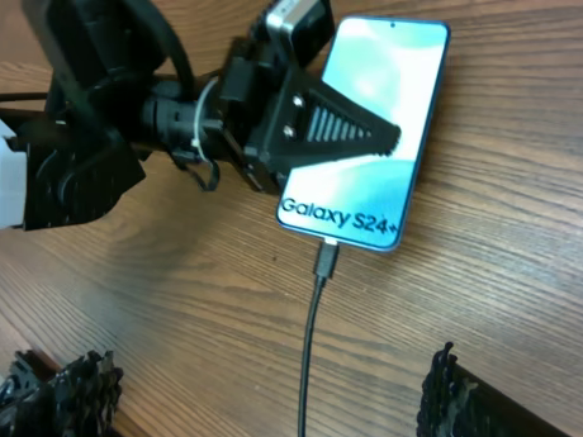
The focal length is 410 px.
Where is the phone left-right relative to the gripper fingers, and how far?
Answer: 0.041 meters to the right
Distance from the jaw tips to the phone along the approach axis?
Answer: 0.155 meters
